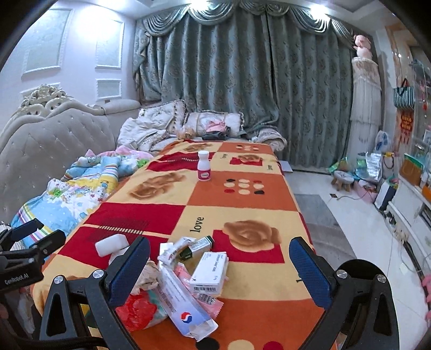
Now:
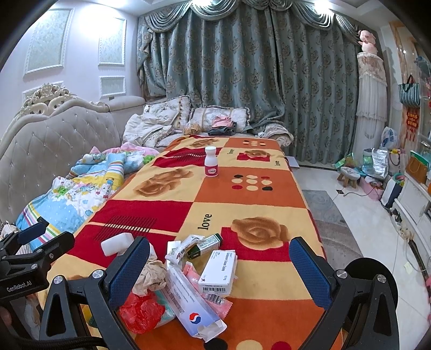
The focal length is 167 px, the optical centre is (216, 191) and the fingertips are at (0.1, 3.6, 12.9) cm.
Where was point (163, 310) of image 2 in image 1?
[155, 309]
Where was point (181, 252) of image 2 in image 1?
[173, 253]
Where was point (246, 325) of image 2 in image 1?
[237, 325]
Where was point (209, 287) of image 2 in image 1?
[200, 287]
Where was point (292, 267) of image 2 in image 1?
[288, 267]
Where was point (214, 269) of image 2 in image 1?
[205, 270]
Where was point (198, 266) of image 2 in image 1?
[190, 267]
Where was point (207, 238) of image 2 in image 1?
[199, 241]
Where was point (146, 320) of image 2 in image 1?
[138, 317]
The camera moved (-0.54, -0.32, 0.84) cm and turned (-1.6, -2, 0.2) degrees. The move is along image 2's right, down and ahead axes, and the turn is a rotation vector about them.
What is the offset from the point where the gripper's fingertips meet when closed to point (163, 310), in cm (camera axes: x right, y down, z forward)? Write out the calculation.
Same point in image 1: (155, 309)
Lens distortion: too large to triangulate
Depth by eye: about 17.0 cm
Right of the camera: about -7.0 cm
Down from the camera: about 15.7 cm
From the fingertips = (right, down, depth) - fingertips = (-7.0, 15.7, 17.0) - (0.1, 3.6, 12.9) = (-7.1, 12.1, 4.1) cm
Would closing now pinch that exact spot? no
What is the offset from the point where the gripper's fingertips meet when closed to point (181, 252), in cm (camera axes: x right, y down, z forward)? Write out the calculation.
Same point in image 1: (173, 253)
Lens distortion: small
Corrected for the turn = (173, 253) rotated by (1.6, 2, -0.2) degrees = (180, 247)
Shift in y = 247 - 252 = -5 px, too small to triangulate
Depth by eye: about 26.8 cm
Right of the camera: about -6.1 cm
Down from the camera: about 10.5 cm
From the fingertips = (right, down, depth) - fingertips = (-6.1, 10.5, 26.8) - (0.1, 3.6, 12.9) = (-6.2, 6.9, 13.9) cm
Would closing now pinch that exact spot? no
